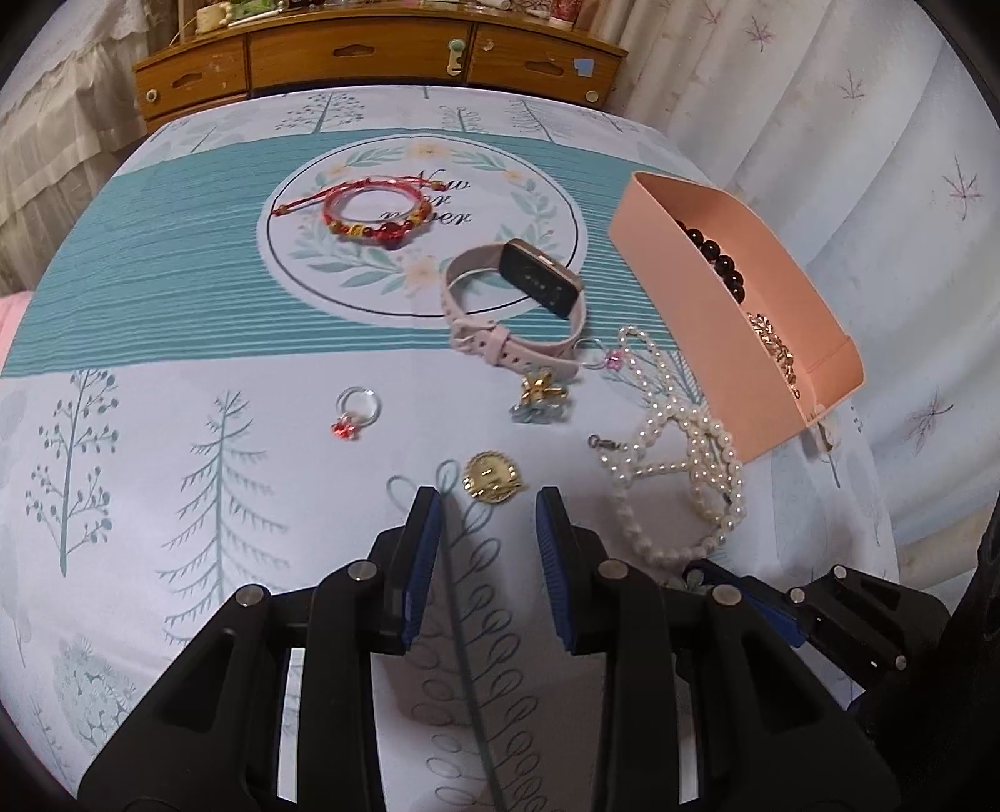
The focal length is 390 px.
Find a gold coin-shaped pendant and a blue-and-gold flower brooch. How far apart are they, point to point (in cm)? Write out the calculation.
Gold coin-shaped pendant: at (491, 478), depth ≈ 13.7 cm
Blue-and-gold flower brooch: at (541, 397), depth ≈ 14.4 cm
Difference in the image plane ≈ 3.5 cm
Depth difference = 14.4 - 13.7 = 0.7 cm
Total distance = sqrt(difference in the image plane^2 + depth difference^2) = sqrt(3.5^2 + 0.7^2) = 3.6 cm
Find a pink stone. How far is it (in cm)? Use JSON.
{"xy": [604, 356], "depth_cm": 17.8}
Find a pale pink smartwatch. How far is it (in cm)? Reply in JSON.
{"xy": [519, 300], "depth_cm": 18.6}
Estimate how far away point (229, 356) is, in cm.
14.2
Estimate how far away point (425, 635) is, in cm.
10.9
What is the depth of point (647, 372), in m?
0.18
